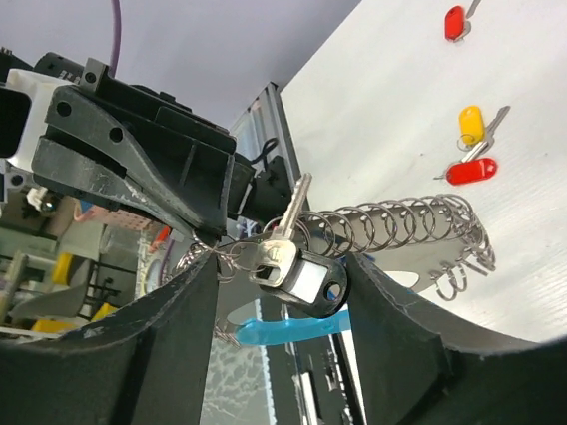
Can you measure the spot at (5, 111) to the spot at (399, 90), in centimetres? about 43 centimetres
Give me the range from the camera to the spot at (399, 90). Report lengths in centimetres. about 50 centimetres
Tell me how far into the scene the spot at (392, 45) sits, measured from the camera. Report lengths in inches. about 21 inches
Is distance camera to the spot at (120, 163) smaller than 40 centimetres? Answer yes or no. yes
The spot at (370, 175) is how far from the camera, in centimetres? about 49 centimetres
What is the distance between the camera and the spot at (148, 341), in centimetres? about 7 centimetres
